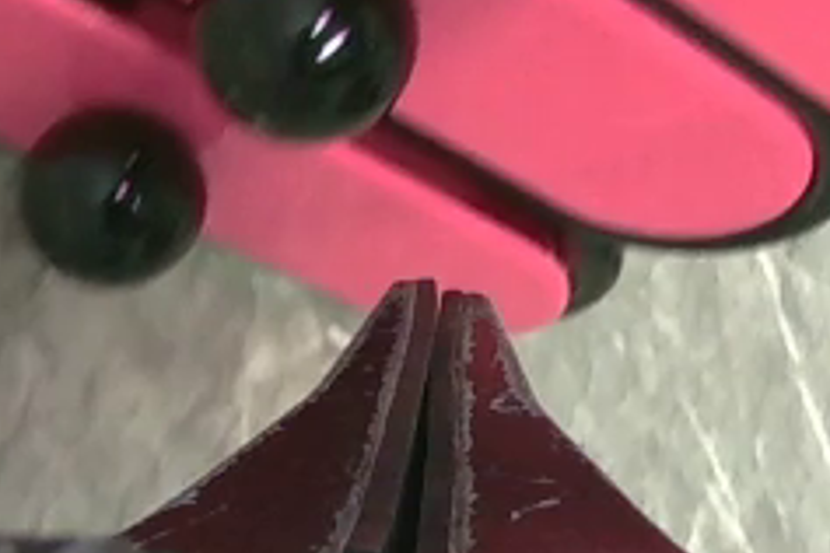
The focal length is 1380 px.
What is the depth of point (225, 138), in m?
0.23
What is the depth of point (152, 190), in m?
0.22
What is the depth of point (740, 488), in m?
0.35
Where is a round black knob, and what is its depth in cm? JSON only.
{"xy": [110, 183], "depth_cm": 21.6}
